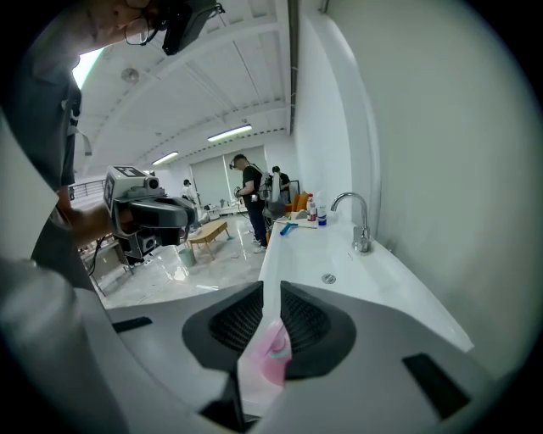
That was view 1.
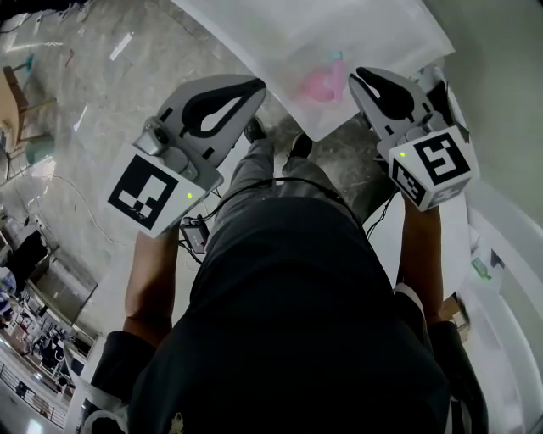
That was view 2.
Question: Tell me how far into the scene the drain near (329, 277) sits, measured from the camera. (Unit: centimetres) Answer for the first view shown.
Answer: 44

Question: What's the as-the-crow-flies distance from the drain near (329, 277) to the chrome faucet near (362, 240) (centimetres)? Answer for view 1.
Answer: 20

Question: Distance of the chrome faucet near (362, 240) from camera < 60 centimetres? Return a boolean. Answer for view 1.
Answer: true

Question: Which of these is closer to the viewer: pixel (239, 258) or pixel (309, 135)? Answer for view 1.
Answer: pixel (309, 135)

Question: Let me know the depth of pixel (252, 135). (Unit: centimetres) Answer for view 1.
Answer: 358

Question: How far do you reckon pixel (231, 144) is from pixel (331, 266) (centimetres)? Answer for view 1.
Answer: 441

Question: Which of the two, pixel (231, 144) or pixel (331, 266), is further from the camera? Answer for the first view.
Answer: pixel (231, 144)

